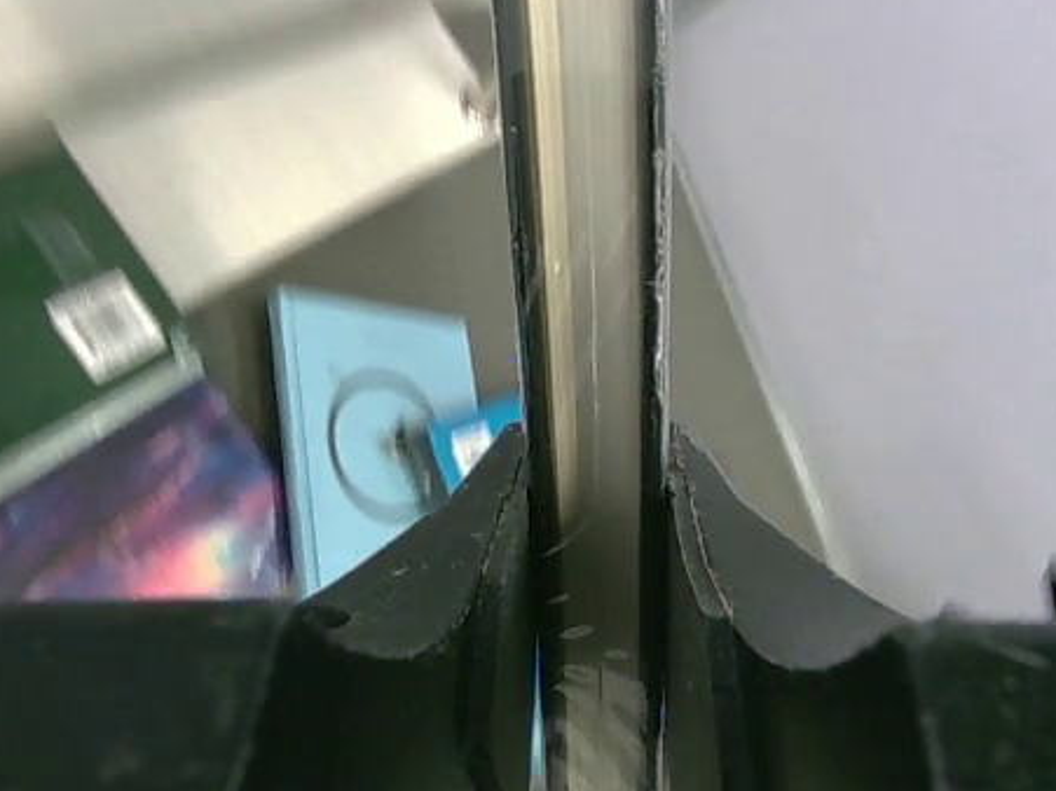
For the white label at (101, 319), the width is 1.4 inches.
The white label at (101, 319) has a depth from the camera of 15.2 inches.
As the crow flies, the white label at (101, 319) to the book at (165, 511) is 5.0 inches.
